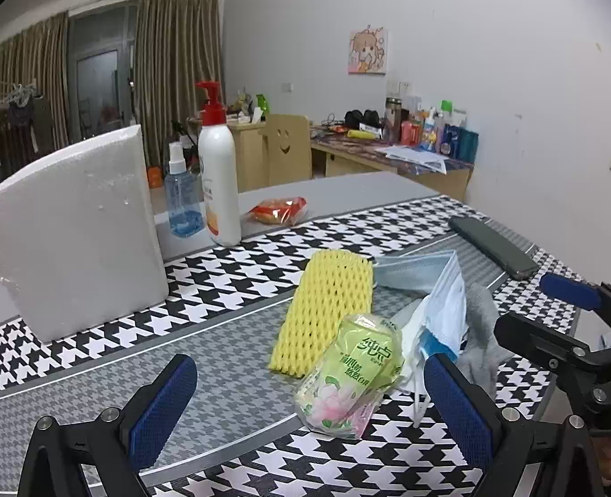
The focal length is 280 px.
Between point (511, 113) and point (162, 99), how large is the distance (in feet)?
11.36

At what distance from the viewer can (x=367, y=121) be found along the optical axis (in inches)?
48.98

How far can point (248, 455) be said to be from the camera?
0.13 m

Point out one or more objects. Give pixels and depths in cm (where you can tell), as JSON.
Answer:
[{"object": "table", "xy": [227, 393], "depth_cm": 16.5}, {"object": "crumpled green tissue pack", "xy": [351, 377], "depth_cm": 14.1}, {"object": "yellow foam net sleeve", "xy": [322, 310]}]

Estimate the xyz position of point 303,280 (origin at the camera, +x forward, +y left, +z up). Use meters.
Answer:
(0.226, 0.002, -0.026)

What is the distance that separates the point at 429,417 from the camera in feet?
0.48

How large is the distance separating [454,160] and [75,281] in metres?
1.18

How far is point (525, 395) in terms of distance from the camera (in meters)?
0.15

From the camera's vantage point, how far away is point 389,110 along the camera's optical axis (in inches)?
43.44

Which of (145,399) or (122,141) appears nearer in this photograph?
(145,399)

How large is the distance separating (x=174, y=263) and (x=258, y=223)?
0.13 m

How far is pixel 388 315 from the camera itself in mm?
235

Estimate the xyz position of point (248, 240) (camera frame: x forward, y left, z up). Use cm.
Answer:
(34.4, 7.2, 1.1)

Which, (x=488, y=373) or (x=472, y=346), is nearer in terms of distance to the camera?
(x=488, y=373)

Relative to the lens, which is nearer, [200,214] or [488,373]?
[488,373]

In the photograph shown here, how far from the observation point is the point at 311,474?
119mm

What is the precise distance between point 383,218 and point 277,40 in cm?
232.6

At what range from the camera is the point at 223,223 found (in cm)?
31.0
